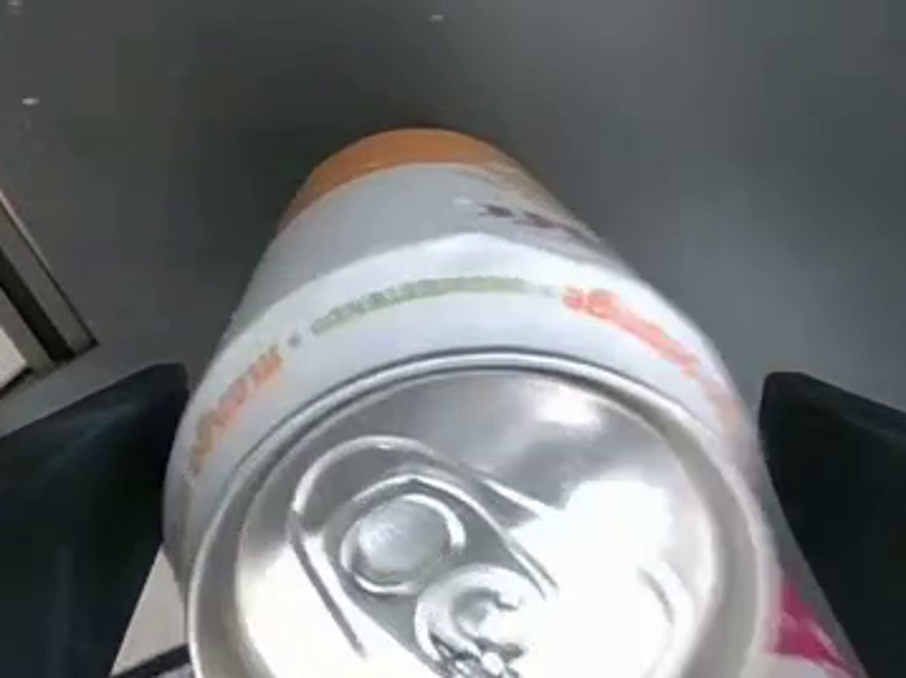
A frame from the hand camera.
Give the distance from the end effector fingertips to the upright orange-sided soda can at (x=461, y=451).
1.9 cm.
